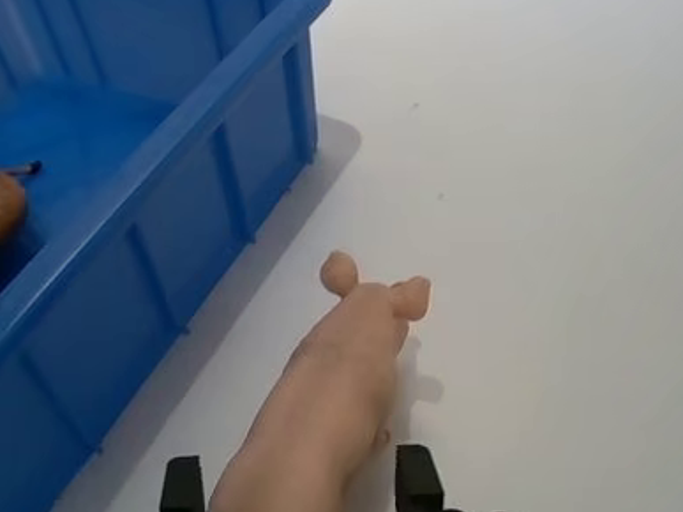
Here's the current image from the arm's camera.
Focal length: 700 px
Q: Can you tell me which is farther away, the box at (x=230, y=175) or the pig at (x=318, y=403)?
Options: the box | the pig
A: the box
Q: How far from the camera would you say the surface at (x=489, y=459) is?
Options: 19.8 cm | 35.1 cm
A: 19.8 cm
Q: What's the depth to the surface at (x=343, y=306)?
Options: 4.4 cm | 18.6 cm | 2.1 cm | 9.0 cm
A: 18.6 cm
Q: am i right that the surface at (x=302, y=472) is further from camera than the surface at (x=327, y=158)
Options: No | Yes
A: No
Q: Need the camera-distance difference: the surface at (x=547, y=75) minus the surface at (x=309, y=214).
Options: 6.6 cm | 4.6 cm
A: 4.6 cm
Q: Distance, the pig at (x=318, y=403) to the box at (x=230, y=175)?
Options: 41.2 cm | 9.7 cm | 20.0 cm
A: 9.7 cm
